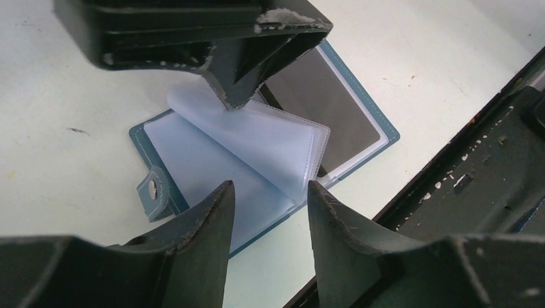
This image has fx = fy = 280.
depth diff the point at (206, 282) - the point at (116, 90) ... -103 mm.
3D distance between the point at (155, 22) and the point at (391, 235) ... 83 mm.
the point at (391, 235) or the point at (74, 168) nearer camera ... The point at (391, 235).
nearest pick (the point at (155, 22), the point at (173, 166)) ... The point at (155, 22).
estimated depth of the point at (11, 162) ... 167 mm.
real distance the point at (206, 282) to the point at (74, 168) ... 139 mm.
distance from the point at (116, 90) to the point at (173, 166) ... 68 mm.
